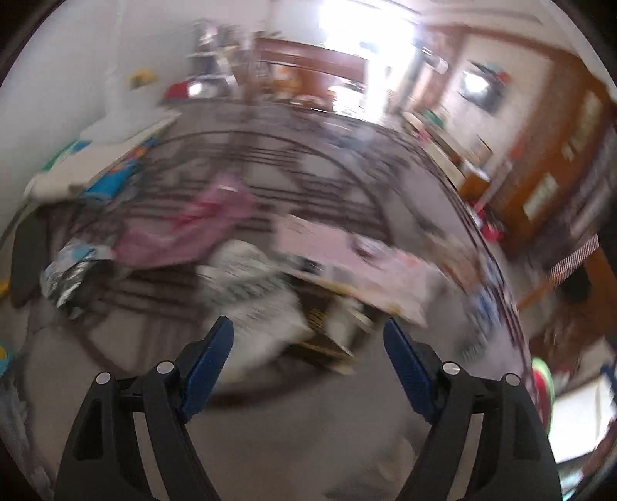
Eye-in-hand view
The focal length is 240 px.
Point to a pale pink flat pack.
347,247
Point to a crumpled white wrapper, then give the depth in centimeters.
247,278, 15.6 cm
Which is the far one, point 276,115 or the patterned tablecloth @ 270,424?
Point 276,115.
How far apart, point to point, are point 461,109 and point 472,214?
180.2 cm.
Locate a pink bag and estimate the distance from the camera (centimeters).
201,227, 19.9 cm
